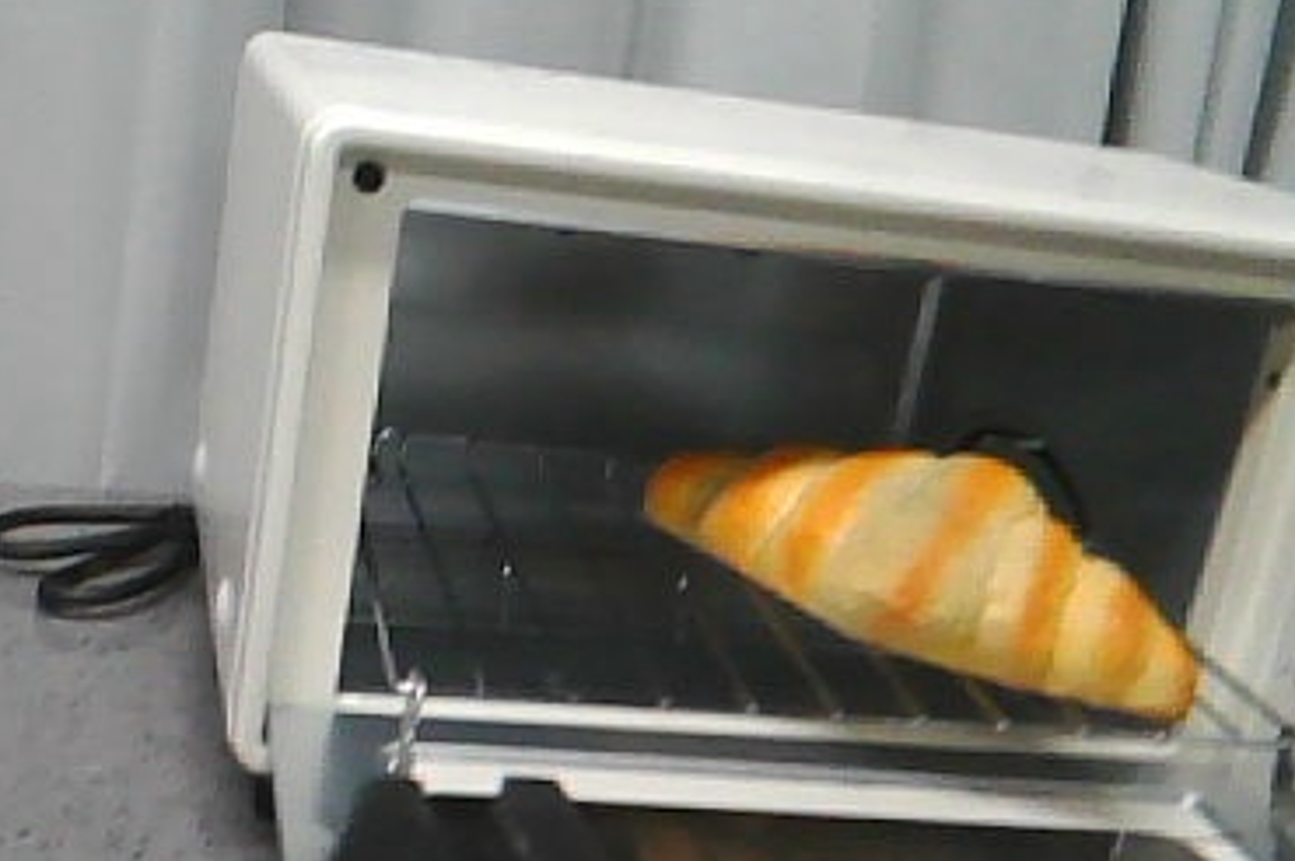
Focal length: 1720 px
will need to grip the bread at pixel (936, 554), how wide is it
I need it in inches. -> Around 2.3 in, I'd say.
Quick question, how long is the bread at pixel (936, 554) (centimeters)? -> It measures roughly 14.6 cm.
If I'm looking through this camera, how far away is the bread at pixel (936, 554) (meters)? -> The camera is 0.467 m from the bread at pixel (936, 554).
